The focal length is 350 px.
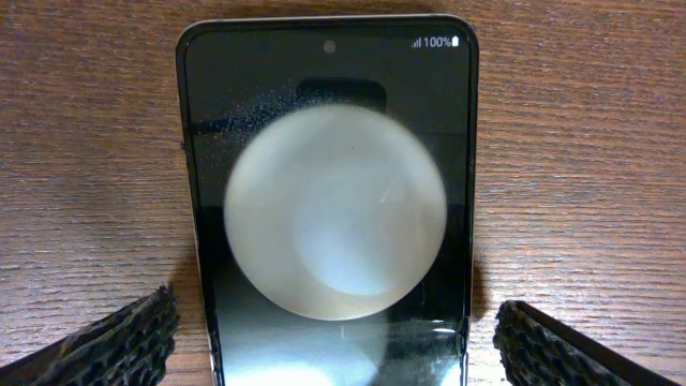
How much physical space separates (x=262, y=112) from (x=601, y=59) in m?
0.093

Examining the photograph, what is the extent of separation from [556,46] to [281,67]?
0.074m

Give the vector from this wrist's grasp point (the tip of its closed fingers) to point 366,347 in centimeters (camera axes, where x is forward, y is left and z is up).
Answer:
(0.1, -0.7, -0.9)

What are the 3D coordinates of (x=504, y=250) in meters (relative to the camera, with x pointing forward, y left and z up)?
(0.102, -0.047, -0.017)

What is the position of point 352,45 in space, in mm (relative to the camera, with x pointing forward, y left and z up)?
(81, -2, 35)

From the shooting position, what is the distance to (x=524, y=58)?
93 mm

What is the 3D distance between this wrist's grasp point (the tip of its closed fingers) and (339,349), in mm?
9

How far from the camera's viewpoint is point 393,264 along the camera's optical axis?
0.302ft

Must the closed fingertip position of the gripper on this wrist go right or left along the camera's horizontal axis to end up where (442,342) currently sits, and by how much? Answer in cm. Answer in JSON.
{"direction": "right", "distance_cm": 2.9}

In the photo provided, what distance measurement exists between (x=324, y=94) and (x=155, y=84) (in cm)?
4.4

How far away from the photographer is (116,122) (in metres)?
0.089

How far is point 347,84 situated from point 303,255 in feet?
0.146

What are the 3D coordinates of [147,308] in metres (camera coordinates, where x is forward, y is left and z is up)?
(0.083, 0.047, -0.027)

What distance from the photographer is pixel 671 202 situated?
0.337ft

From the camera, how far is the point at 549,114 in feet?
0.315

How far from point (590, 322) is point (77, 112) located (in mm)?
159

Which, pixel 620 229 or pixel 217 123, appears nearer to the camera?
pixel 217 123

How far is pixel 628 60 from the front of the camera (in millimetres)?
95

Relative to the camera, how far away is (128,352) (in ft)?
0.245

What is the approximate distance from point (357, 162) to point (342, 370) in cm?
5.8

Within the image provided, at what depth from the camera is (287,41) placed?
81 mm

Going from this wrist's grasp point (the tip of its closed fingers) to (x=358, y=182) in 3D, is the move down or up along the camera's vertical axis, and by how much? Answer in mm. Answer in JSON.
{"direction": "up", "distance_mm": 36}

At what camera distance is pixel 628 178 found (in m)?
0.101
